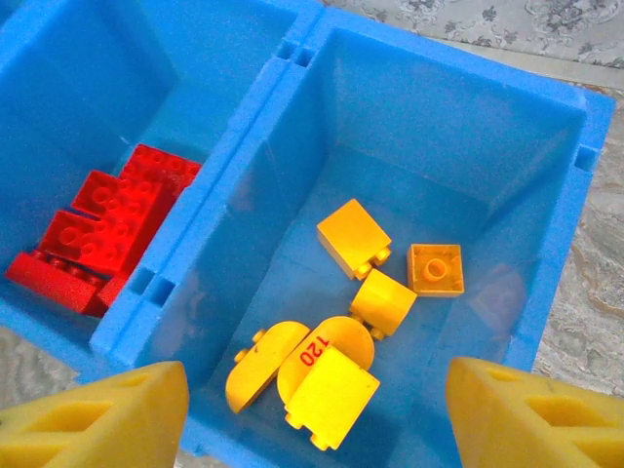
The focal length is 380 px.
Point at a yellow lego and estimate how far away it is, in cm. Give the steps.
Position in the image: (336, 390)
Endpoints: (309, 429), (356, 365)
Size in the image = √((356 - 309)² + (429 - 365)²) = 79 px
True size ≈ 3.8 cm
Depth = focal length · true size / size in the image = 380 · 3.8 / 79 = 18.3 cm
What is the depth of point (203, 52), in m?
0.28
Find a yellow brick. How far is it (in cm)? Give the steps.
Position in the image: (382, 302)
Endpoints: (358, 293), (402, 320)
Size in the image = √((402 - 358)² + (320 - 293)²) = 52 px
True size ≈ 3.1 cm
Depth = focal length · true size / size in the image = 380 · 3.1 / 52 = 22.7 cm
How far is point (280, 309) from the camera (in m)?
0.27
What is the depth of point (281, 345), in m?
0.23
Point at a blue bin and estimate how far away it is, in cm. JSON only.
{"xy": [466, 150], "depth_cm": 23.8}
